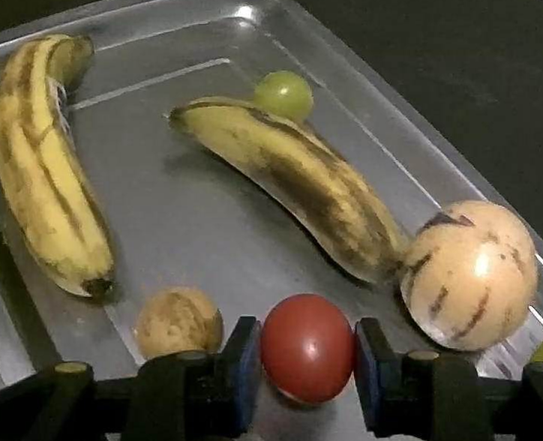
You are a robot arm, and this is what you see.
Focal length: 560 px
What's the depth of the dark table at (490, 38) in this frame?
A: 52 mm
B: 99 mm
C: 186 mm
D: 352 mm
D: 352 mm

Quick one: depth of the glossy red tomato at (307, 358)?
A: 223 mm
B: 333 mm
C: 498 mm
D: 149 mm
D: 149 mm

Can you tell if point (433, 239) is more than 400 mm away from the camera?
A: No
B: Yes
A: No

